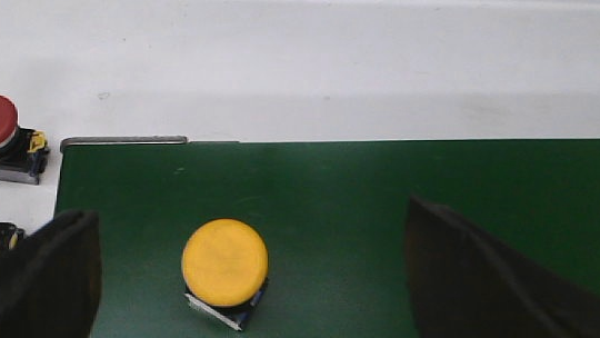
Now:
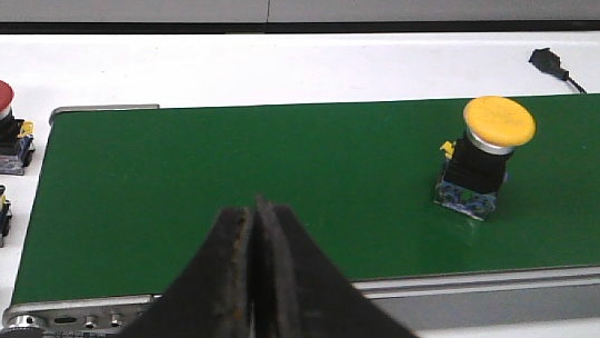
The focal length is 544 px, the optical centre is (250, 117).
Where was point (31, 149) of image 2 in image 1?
[47, 150]
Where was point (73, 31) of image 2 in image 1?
out of view
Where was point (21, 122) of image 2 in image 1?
[31, 133]
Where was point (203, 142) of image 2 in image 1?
[240, 195]
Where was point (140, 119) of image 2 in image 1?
[167, 157]
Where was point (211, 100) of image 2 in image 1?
[250, 85]
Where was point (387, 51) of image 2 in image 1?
[467, 17]
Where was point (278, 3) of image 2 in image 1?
out of view
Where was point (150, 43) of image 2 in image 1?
out of view
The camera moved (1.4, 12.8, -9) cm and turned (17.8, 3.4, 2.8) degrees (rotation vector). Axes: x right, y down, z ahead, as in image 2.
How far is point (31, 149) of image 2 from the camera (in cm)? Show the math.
Match in image 1: (47, 150)
Lens distortion: small
With the camera's turn undone = (47, 150) rotated by (-17.8, -3.4, -2.8) degrees = (-1, 344)
Parallax in y = 344 - 149 = 195 px
Pixels from centre = 344 - 117 = 227 px
Depth = (focal length * move down - pixels from centre * move ahead) / parallax = (544 * 12.8 - 227 * (-9)) / 195 = (6963.2 - (-2043)) / 195 = 9006.2 / 195 = 46.2 cm
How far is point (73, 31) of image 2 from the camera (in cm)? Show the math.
Match in image 1: out of view, so can't triangulate
Estimated depth ~ 58.3 cm
